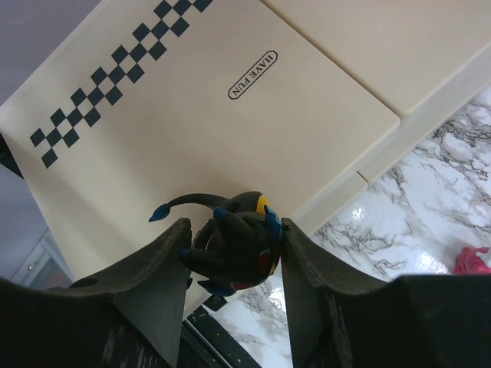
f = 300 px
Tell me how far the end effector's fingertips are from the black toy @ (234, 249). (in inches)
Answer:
0.9 in
